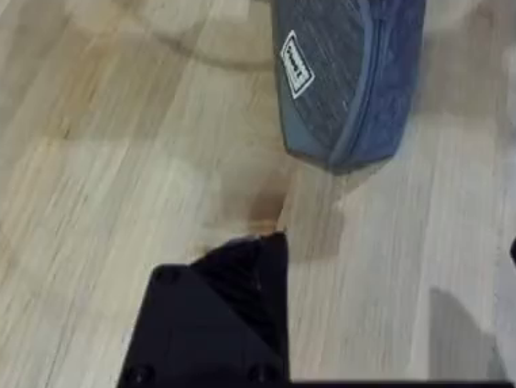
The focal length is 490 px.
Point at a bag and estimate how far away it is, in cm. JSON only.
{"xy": [337, 60], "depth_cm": 27.0}
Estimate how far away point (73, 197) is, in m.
0.299
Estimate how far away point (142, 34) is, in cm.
35.3
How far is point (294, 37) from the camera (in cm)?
30.0
